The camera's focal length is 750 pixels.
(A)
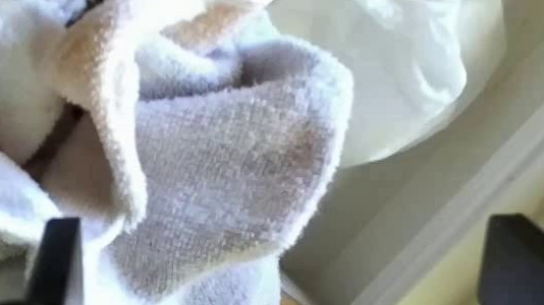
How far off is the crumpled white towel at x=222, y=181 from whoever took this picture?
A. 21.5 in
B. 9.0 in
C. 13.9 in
B

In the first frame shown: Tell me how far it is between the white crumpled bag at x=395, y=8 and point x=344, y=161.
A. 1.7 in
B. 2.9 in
B

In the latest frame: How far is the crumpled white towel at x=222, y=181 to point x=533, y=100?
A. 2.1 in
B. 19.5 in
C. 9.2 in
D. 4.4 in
C

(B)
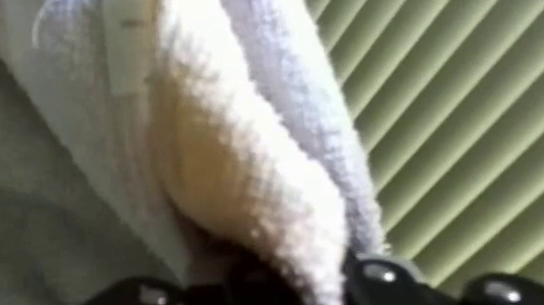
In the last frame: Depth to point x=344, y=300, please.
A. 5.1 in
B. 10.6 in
A

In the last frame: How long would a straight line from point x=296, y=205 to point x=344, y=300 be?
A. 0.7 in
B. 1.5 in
A

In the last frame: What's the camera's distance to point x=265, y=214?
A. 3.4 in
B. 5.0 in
B

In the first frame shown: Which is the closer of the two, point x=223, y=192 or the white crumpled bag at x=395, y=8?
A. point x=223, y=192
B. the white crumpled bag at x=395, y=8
A

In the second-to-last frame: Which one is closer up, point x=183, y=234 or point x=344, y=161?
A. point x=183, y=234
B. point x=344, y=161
A

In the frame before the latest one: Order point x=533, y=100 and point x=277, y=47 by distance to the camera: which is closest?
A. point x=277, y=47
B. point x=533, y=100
A

